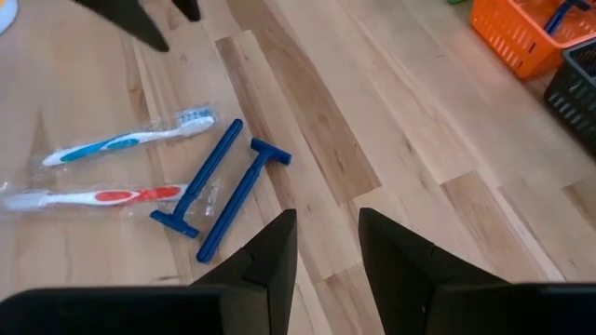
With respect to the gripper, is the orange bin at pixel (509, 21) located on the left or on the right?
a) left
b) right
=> b) right
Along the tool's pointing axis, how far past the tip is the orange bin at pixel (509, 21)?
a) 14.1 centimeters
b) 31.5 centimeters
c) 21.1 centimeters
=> c) 21.1 centimeters
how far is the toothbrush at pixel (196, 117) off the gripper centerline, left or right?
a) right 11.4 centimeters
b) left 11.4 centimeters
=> b) left 11.4 centimeters
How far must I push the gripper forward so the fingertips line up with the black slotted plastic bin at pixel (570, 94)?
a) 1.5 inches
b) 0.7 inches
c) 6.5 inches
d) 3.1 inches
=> c) 6.5 inches
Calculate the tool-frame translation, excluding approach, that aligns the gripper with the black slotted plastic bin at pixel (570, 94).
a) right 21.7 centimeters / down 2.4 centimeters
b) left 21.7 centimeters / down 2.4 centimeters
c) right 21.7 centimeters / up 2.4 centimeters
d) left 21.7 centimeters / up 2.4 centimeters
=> c) right 21.7 centimeters / up 2.4 centimeters
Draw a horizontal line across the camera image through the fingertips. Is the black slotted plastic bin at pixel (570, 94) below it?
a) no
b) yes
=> a) no
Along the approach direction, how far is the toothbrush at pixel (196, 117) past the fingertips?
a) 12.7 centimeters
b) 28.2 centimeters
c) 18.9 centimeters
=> c) 18.9 centimeters
